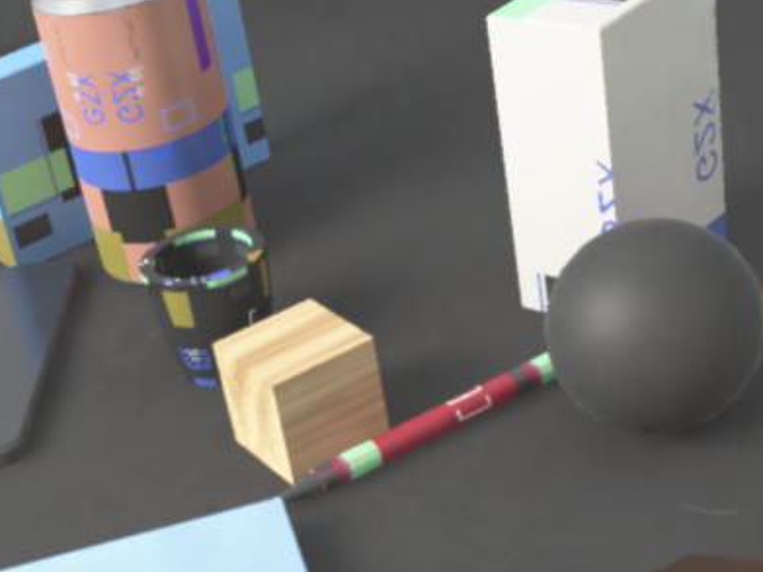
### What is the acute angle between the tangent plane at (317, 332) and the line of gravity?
90°.

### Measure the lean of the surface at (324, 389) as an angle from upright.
0°.

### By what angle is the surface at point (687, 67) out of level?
90°.

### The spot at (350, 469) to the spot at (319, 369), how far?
3.3 cm.

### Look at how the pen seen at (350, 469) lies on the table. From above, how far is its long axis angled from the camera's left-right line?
33°.

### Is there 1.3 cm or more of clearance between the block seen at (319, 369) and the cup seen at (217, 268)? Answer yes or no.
Yes.

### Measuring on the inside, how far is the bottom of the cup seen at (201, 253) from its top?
4.0 cm.

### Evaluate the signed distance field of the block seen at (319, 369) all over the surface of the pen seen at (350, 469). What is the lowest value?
0.6 cm.

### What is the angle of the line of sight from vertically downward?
62°.

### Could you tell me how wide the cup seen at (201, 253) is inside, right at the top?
3.7 cm.

